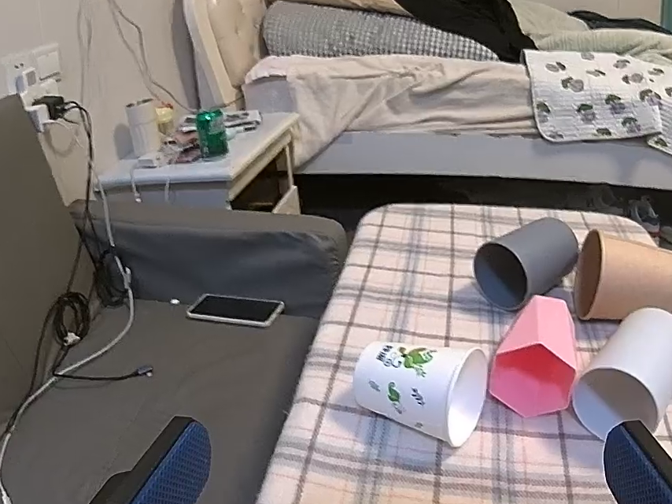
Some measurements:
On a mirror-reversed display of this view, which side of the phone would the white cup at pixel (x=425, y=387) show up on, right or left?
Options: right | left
left
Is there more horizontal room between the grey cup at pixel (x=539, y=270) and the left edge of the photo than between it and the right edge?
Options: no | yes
yes
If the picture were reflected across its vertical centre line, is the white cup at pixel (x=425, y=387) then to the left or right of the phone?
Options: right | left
left
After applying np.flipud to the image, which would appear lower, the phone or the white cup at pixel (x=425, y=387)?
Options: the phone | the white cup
the phone
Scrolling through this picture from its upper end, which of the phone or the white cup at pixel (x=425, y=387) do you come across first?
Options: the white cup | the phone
the phone
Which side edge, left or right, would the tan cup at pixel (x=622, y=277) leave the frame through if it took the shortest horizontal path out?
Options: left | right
right
